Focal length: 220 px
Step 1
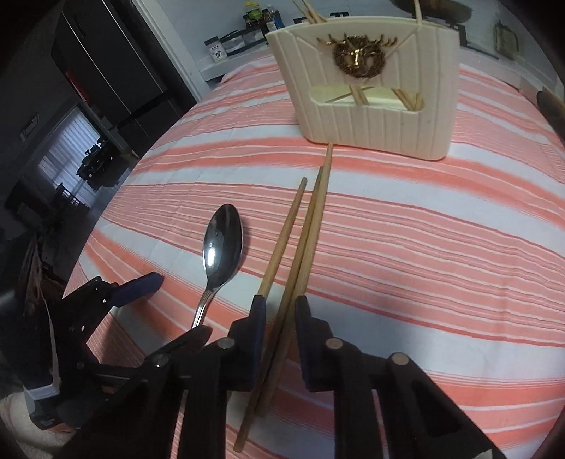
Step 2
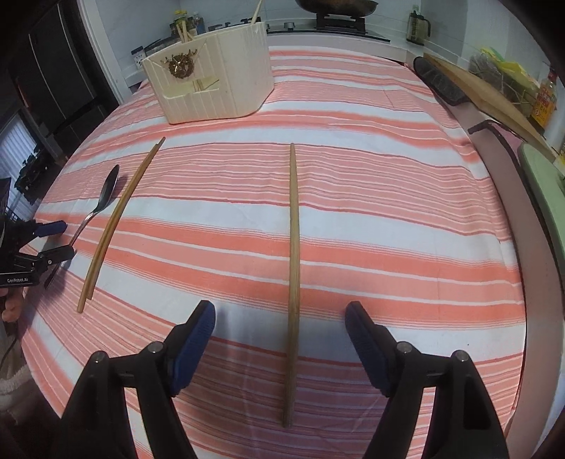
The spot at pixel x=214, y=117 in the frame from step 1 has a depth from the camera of 34.3 cm.
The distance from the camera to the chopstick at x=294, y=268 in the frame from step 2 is 14.5 cm.
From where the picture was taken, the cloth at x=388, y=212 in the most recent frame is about 15.7 cm away.
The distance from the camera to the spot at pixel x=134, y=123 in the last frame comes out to 31.3 cm.
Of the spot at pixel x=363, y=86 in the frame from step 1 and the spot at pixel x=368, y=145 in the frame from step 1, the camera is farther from the spot at pixel x=368, y=145 in the frame from step 1.
